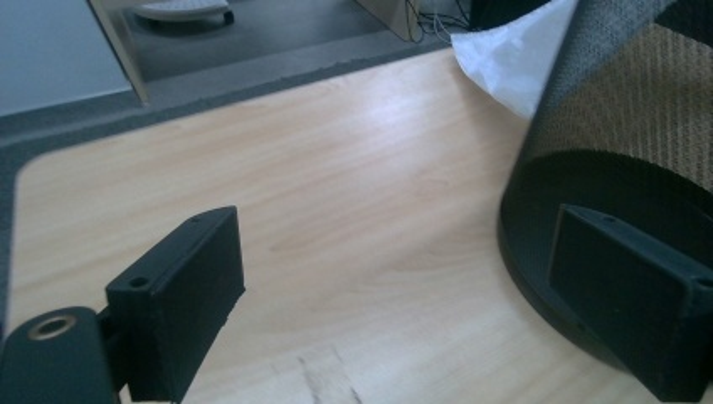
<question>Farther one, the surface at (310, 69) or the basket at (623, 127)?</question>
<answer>The surface at (310, 69)</answer>
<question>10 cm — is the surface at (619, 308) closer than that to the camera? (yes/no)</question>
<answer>Yes</answer>
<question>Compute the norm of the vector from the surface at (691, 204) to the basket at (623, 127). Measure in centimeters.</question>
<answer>8.0 cm</answer>
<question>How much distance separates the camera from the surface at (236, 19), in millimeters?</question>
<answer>1744 mm</answer>
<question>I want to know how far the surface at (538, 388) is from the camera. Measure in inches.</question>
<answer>8.2 in</answer>
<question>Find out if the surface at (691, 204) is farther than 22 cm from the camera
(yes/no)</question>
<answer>Yes</answer>
